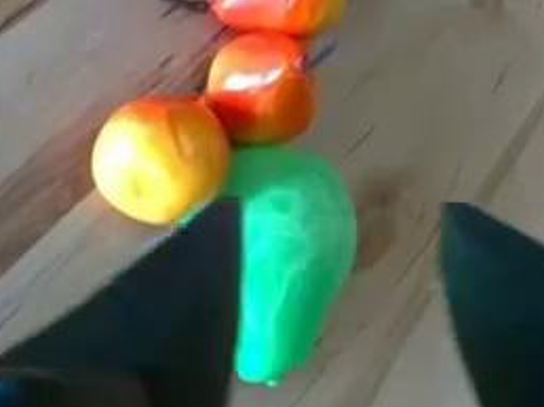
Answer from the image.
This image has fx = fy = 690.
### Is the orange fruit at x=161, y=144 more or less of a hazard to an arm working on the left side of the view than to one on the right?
more

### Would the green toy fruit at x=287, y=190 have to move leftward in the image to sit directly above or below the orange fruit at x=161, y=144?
yes

